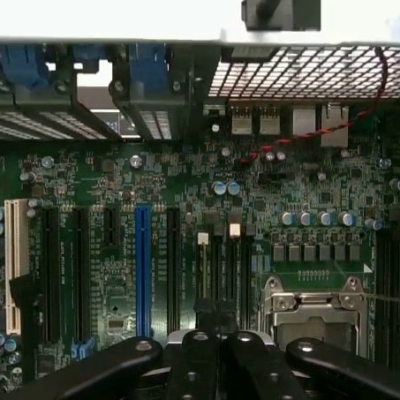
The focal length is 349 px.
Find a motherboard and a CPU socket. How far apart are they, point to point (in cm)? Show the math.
Motherboard: pixel (86, 197), depth ≈ 23.4 cm
CPU socket: pixel (316, 308), depth ≈ 23.5 cm
Gap across the image ≈ 17.3 cm
Depth gap = 23.5 - 23.4 = 0.1 cm
Distance = √(gap across the image² + depth gap²) = √(17.3² + 0.1²) = 17.3 cm
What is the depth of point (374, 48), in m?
0.117
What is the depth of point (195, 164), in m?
0.236
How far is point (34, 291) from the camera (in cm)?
22.1
